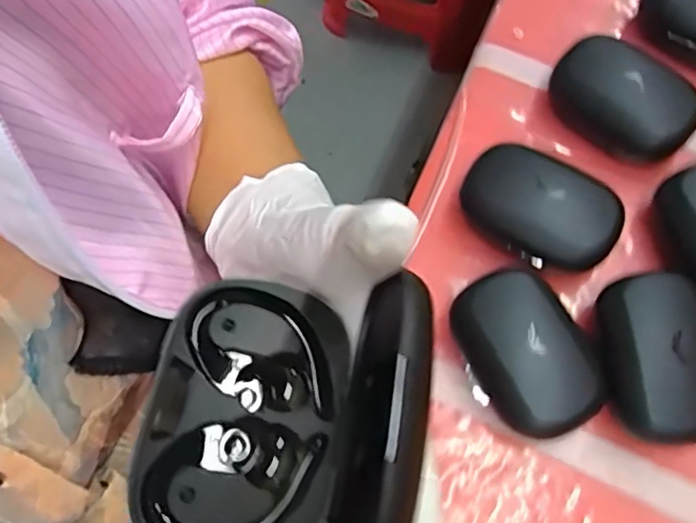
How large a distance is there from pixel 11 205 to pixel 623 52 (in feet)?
1.051

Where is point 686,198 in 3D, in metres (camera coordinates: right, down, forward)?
(0.177, -0.032, 0.303)

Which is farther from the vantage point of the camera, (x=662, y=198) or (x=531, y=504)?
(x=662, y=198)

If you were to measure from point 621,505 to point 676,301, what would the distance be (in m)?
0.105

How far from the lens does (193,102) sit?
0.239m

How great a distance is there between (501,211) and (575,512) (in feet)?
0.516

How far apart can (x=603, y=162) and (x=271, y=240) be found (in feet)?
0.757

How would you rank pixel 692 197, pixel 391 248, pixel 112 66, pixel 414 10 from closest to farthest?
pixel 391 248 < pixel 112 66 < pixel 692 197 < pixel 414 10

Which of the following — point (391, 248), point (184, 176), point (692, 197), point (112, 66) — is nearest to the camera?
point (391, 248)

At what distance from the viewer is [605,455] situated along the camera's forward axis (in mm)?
288

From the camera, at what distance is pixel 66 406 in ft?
0.633

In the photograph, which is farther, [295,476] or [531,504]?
[531,504]

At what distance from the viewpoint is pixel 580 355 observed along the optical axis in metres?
0.279

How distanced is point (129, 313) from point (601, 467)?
0.768ft

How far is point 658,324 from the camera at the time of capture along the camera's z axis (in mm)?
277

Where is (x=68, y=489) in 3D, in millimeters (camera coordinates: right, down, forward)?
(-96, 79, 204)

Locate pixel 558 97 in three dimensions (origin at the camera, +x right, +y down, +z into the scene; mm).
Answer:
(126, -97, 352)

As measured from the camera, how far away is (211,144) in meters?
0.292

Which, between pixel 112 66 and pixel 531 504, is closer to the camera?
pixel 112 66

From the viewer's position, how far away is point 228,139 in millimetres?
294

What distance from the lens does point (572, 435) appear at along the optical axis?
29.1cm

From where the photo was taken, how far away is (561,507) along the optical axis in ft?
0.921

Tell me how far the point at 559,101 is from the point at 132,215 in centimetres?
25.5
